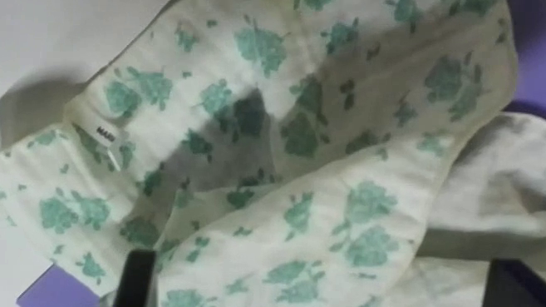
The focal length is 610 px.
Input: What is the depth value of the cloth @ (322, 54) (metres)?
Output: I'd say 0.217 metres.
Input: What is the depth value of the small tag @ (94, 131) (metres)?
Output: I'd say 0.230 metres.
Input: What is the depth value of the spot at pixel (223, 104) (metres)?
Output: I'd say 0.231 metres.
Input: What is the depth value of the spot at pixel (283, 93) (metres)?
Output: I'd say 0.210 metres.
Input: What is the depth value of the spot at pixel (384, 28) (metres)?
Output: I'd say 0.212 metres.
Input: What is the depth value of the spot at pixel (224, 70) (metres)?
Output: I'd say 0.227 metres.
